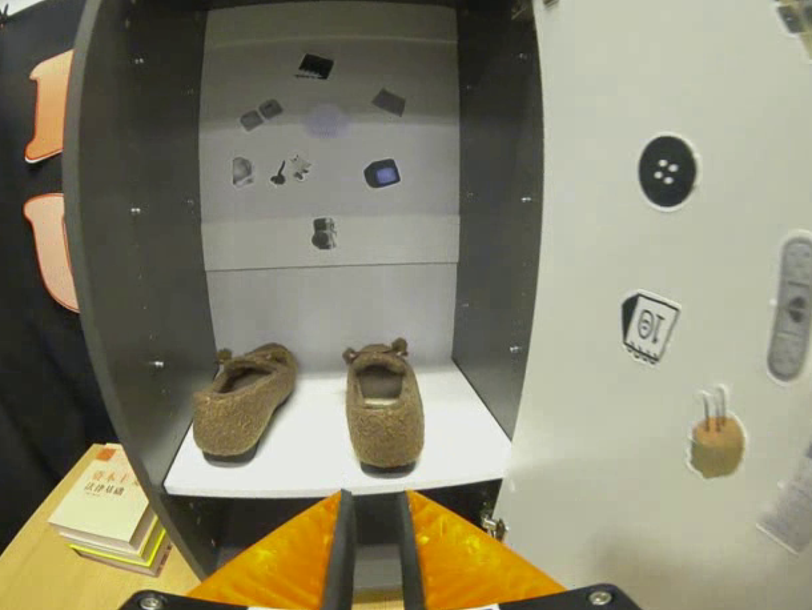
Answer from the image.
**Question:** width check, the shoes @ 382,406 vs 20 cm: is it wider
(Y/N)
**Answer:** N.

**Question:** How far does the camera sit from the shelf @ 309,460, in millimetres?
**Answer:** ~426 mm.

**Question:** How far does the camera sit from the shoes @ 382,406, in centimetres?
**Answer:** ~39.7 cm.

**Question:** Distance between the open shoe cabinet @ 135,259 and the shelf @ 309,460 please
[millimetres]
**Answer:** ~290 mm.

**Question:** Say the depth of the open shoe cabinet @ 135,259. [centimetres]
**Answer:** ~37.3 cm.

